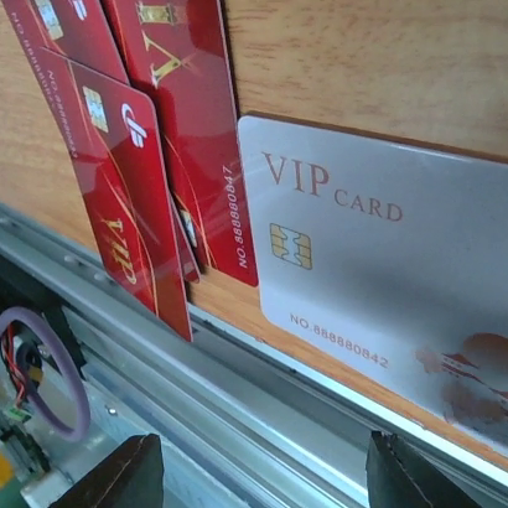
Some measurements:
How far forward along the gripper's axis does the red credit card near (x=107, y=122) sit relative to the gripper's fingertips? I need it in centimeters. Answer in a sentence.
To be level with the red credit card near (x=107, y=122), the gripper must still advance 6.5 cm.
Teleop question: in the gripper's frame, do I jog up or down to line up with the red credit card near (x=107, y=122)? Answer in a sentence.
For pointing at the red credit card near (x=107, y=122), the required vertical shift in gripper coordinates is up.
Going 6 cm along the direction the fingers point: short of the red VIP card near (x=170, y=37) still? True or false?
false
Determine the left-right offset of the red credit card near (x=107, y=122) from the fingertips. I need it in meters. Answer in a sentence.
The left/right displacement of the red credit card near (x=107, y=122) relative to the tool tip is 0.043 m left.
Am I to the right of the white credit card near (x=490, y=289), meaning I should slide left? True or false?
false
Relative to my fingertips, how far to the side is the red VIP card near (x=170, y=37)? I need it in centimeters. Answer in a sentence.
The TCP must translate sideways to align with the red VIP card near (x=170, y=37), by 1.9 cm left.
